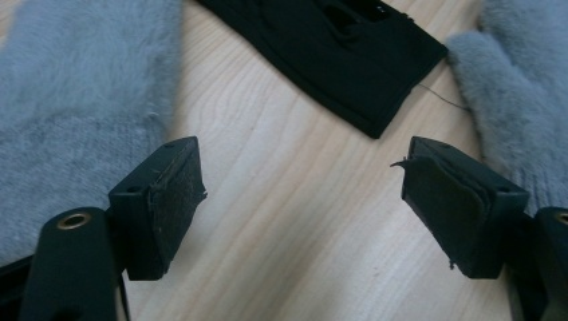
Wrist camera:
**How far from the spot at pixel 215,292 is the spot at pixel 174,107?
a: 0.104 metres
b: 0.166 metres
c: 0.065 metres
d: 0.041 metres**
a

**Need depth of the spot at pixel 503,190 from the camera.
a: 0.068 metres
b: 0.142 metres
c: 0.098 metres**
a

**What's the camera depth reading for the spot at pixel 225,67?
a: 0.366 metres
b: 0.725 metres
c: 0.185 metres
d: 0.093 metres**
c

